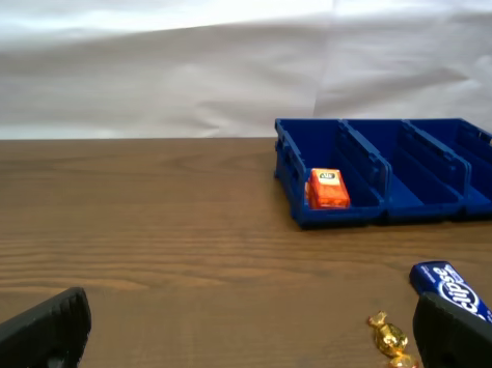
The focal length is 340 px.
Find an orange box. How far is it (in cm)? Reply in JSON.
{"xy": [327, 195], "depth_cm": 38.8}
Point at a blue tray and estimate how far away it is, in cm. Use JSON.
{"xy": [429, 169], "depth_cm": 44.0}
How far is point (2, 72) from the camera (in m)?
0.520
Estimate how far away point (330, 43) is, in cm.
53.3
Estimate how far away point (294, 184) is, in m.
0.402
